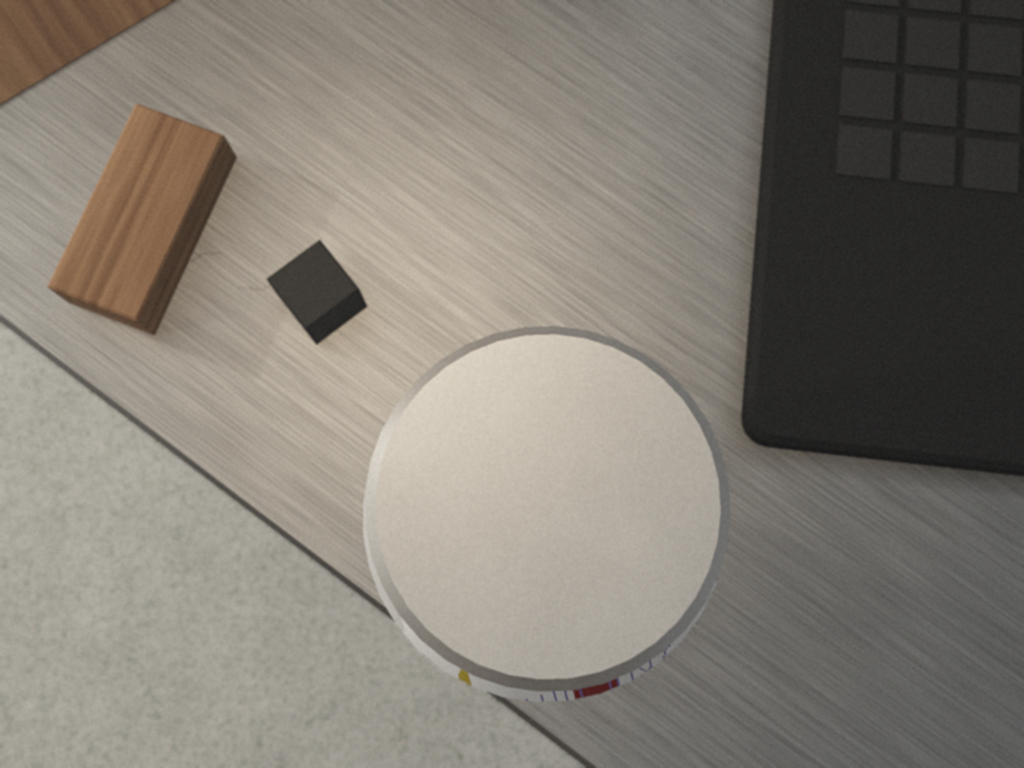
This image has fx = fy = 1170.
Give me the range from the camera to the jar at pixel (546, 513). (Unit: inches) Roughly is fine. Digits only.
7
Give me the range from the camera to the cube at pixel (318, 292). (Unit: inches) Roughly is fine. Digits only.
13
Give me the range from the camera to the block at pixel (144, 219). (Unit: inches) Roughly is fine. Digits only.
13
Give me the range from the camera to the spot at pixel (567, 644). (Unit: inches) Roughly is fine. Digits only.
7
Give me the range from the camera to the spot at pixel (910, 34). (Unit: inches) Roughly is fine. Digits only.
14
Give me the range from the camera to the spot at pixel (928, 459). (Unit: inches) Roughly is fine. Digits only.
13
